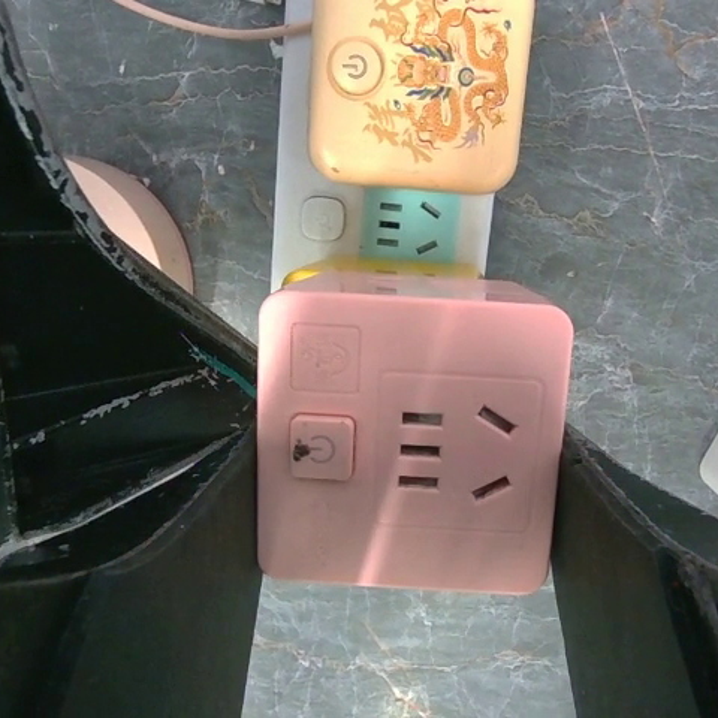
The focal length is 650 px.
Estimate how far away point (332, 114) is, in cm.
16.8
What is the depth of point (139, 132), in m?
0.257
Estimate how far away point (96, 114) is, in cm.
25.6
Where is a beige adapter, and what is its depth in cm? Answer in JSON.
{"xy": [421, 60], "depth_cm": 16.4}
